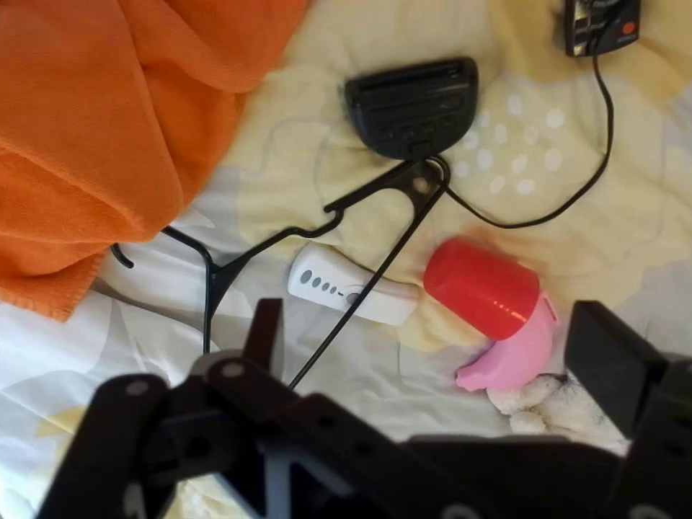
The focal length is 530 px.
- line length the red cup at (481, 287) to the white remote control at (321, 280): 148 millimeters
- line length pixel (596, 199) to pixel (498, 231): 86 millimeters
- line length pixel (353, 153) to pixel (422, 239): 110 millimeters
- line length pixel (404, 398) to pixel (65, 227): 410 millimeters
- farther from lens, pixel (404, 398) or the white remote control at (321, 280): Pixel (404, 398)
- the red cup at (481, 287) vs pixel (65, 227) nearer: Pixel (65, 227)
